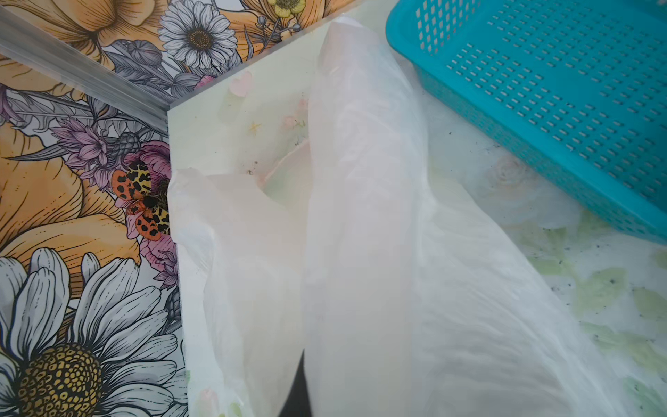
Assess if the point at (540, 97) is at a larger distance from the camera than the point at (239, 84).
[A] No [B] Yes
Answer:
A
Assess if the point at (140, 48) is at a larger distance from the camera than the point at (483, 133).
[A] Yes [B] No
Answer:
A
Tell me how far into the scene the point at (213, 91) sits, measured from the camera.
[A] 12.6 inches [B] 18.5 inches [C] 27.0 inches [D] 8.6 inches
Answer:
B
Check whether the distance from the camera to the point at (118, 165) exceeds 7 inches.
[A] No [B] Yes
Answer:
B
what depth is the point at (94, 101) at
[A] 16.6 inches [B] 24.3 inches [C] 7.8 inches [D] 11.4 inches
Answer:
A
